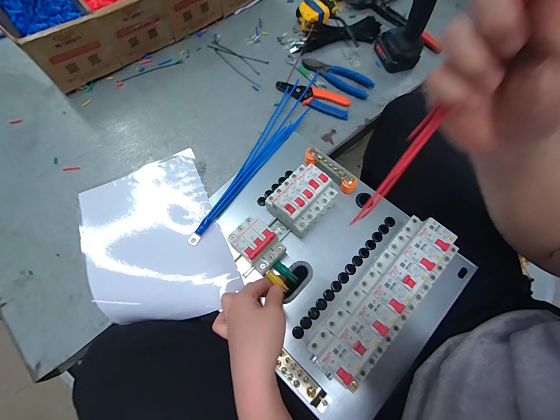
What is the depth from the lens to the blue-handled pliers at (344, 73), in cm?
59.3
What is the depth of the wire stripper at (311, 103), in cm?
57.5
